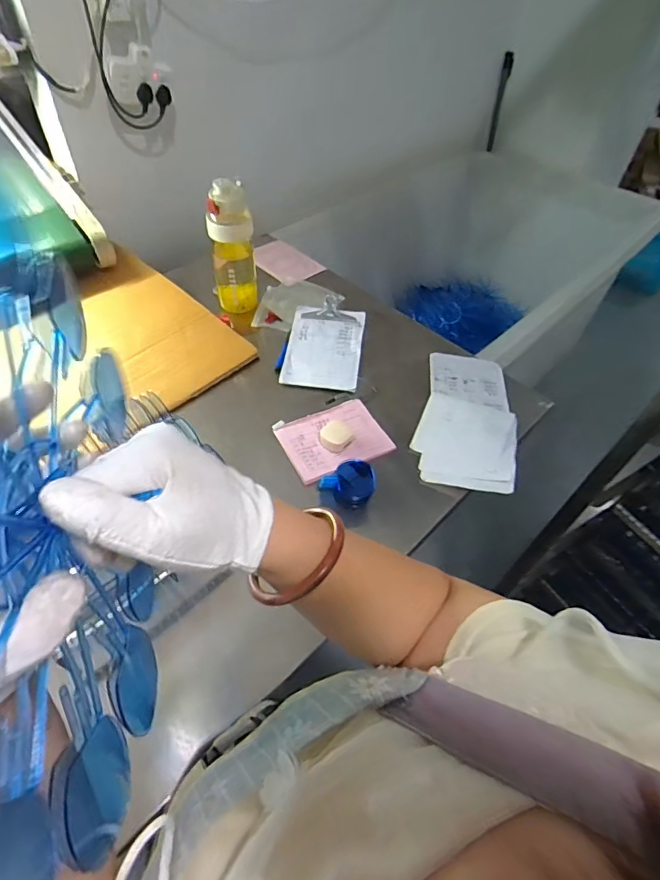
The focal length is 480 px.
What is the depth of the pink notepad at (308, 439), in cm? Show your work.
Edge pixels: (287, 457), (376, 421)
Physical size ≈ 16.4 cm
Apparent size = √((376 − 287)² + (457 − 421)²) = 96 px
Depth = focal length × physical size ÷ apparent size = 480 × 16.4 ÷ 96 = 82.0 cm
